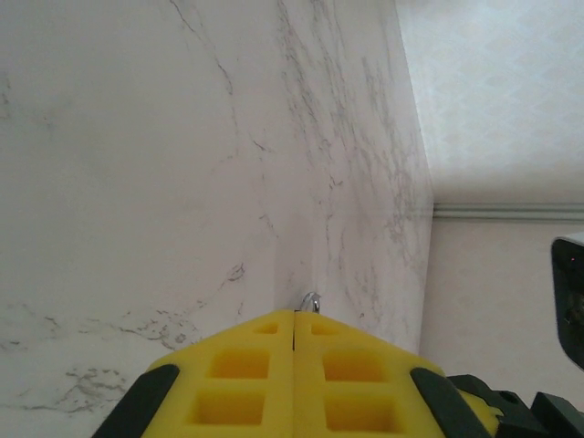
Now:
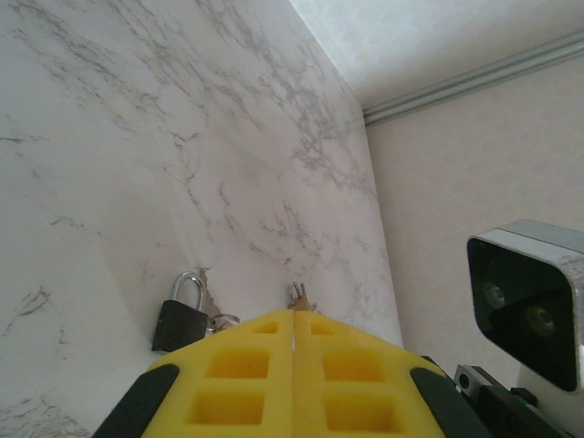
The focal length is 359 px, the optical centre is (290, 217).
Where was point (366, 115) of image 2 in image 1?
[435, 209]
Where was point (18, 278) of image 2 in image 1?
[235, 251]
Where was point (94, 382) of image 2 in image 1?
hidden
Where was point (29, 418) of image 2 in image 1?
hidden
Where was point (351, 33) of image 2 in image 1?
[454, 136]
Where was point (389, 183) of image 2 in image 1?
[438, 278]
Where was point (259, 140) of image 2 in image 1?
[371, 203]
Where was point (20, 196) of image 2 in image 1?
[253, 190]
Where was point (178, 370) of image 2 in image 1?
on the gripper
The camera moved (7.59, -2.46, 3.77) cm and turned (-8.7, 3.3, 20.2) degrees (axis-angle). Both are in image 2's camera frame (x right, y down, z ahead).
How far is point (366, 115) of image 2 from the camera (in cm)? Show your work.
Match in image 1: (435, 209)
Lens distortion: small
Without the rotation = (435, 209) rotated by (8.7, -3.3, -20.2) degrees = (394, 109)
Shift in x = 394 - 366 = 28 px
Pixels from centre = 394 - 290 = 104 px
Depth = (focal length * move right - pixels from centre * move ahead) / shift = (359 * 7.59 - 104 * 3.77) / 28 = (2724.81 - 392.08) / 28 = 2332.73 / 28 = 83.3 cm
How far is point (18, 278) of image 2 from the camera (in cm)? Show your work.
Match in image 1: (235, 251)
Lens distortion: small
Without the rotation = (235, 251) rotated by (8.7, -3.3, -20.2) degrees = (220, 218)
Shift in x = 220 - 18 = 202 px
Pixels from centre = 220 - 290 = -70 px
Depth = (focal length * move right - pixels from centre * move ahead) / shift = (359 * 7.59 - (-70) * 3.77) / 202 = (2724.81 - (-263.9)) / 202 = 2988.71 / 202 = 14.8 cm
